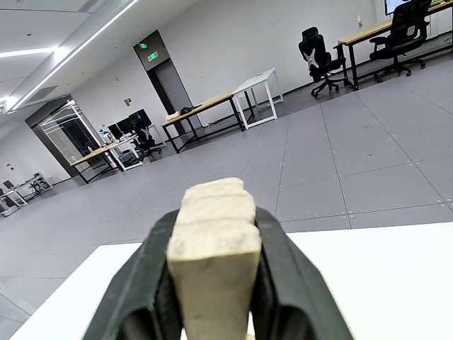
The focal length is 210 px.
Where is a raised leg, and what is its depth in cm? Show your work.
Location: (213, 241)
Endpoints: (167, 258), (259, 258)
Size in the image = 259 - 167 = 92 px
Real size ~ 2.5 cm
Distance from the camera = focal length * real size / size in the image = 210 * 2.5 / 92 = 5.7 cm
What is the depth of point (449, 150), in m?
1.382
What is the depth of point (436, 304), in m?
0.279
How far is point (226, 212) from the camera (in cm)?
7.0
